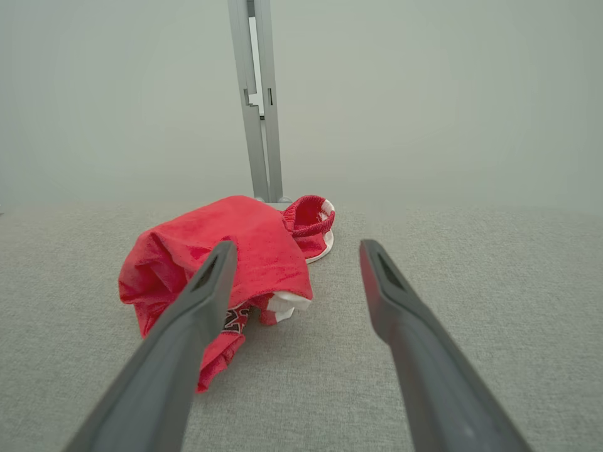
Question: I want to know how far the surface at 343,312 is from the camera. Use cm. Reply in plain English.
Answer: The z-distance from the camera to the surface at 343,312 is 26.6 centimetres.

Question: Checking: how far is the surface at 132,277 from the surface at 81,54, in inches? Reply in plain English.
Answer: Straight-line distance, the surface at 132,277 to the surface at 81,54: 28.7 inches.

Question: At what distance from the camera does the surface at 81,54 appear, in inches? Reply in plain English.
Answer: Relative to the camera, the surface at 81,54 sits at a depth of 26.2 inches.

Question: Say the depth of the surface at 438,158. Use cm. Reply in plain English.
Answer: In camera coordinates, the surface at 438,158 has a depth of 71.1 centimetres.

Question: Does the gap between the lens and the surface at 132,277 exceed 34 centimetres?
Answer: no

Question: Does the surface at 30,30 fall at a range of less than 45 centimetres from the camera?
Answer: no

